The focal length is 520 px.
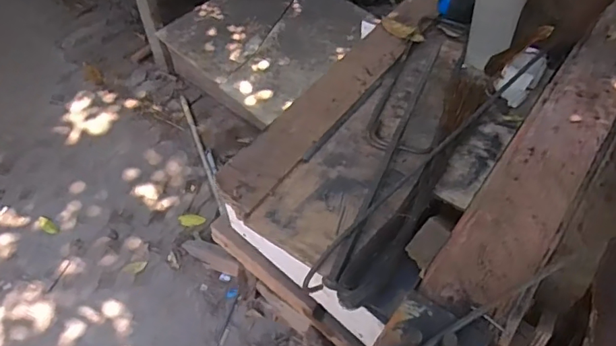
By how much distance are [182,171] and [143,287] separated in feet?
1.294

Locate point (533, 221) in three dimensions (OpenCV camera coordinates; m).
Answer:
(0.282, 0.061, 0.650)

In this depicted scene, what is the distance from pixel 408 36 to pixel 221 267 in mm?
858

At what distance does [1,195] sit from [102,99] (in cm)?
45.8

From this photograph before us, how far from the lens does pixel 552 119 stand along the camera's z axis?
753mm

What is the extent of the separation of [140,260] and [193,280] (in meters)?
0.177

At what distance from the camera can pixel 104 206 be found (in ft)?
5.310

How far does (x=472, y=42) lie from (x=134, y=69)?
1391 millimetres

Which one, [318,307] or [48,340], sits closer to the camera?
[318,307]

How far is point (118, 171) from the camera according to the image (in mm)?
1687

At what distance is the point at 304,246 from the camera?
2.266ft

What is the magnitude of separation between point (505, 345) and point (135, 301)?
1.146 meters

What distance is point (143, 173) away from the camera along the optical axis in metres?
1.690

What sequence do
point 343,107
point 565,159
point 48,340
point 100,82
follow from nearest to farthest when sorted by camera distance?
point 565,159, point 343,107, point 48,340, point 100,82

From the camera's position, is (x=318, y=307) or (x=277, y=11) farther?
(x=277, y=11)

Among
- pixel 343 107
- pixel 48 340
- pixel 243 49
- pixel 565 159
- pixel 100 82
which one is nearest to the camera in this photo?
pixel 565 159

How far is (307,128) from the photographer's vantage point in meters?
0.810

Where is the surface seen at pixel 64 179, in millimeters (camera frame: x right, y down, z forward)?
(-782, 21, 1667)

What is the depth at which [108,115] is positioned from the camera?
5.949ft

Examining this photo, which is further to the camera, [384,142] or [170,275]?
[170,275]

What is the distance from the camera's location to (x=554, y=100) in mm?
779

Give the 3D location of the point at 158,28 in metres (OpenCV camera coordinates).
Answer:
(-0.504, -0.489, 1.754)

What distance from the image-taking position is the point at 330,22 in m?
1.728
